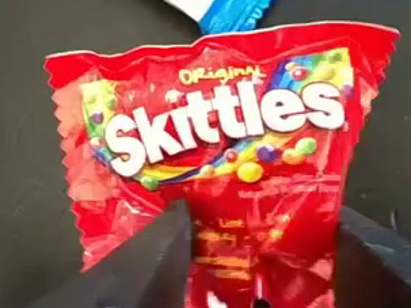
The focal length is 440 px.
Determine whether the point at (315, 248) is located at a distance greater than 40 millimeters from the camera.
Yes
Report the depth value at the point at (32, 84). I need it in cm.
~11.0 centimeters
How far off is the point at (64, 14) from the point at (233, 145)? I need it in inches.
~2.3 inches
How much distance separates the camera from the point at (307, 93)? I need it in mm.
~86 millimeters
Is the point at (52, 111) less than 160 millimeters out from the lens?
Yes
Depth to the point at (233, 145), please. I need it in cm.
~9.0 centimeters
